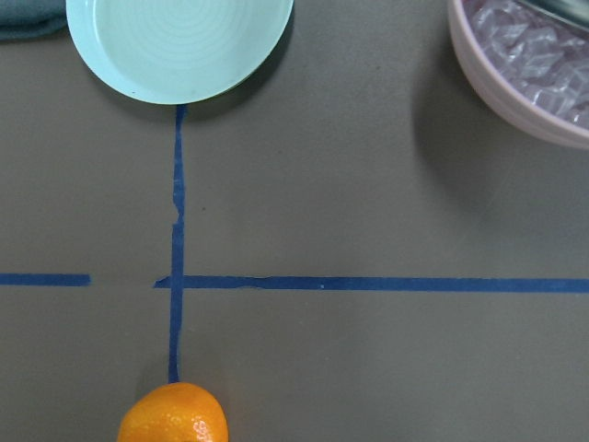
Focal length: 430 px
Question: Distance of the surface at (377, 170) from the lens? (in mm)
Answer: Roughly 325 millimeters.

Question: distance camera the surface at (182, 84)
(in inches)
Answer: Roughly 13.4 inches.

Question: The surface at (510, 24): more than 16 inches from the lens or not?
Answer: No.

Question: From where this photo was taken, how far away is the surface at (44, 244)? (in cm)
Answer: Roughly 35.1 centimeters.

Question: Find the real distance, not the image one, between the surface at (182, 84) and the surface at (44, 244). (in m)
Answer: Roughly 0.174 meters.

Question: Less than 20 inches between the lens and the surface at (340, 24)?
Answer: Yes.

